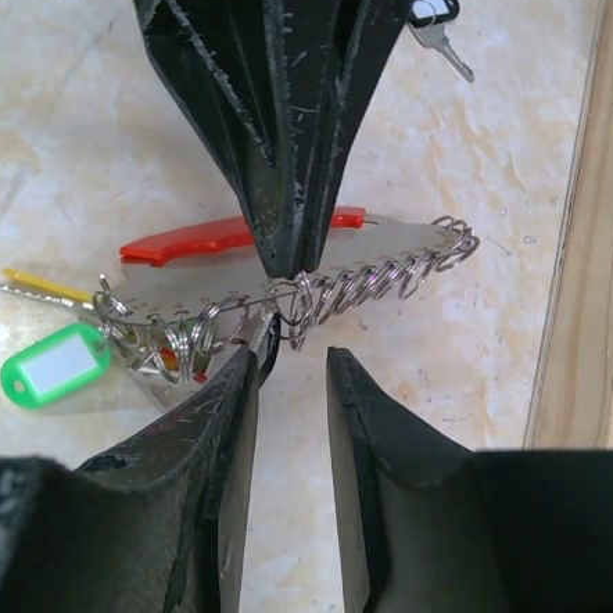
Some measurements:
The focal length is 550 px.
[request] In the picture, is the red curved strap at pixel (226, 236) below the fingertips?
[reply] No.
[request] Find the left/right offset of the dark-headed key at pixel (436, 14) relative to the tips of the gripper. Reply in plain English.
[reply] The lateral move that lines the hand up with the dark-headed key at pixel (436, 14) is 8.0 cm right.
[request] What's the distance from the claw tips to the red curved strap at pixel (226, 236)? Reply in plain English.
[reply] The distance separating the red curved strap at pixel (226, 236) from the fingertips is 7.5 cm.
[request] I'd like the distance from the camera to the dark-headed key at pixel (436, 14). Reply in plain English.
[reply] The camera depth at the dark-headed key at pixel (436, 14) is 32.1 cm.
